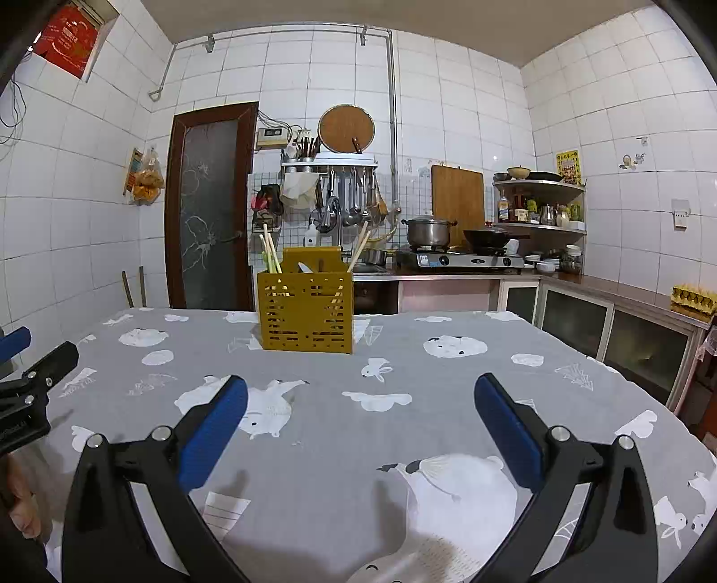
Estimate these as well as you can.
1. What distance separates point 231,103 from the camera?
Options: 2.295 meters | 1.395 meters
1.395 meters
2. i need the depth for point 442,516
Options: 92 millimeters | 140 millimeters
140 millimeters
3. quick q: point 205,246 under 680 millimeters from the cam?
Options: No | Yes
No
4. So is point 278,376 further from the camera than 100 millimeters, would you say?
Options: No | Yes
Yes
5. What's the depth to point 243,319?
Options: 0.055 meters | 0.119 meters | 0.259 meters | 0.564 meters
0.564 meters
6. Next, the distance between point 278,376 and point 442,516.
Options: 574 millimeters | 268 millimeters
268 millimeters
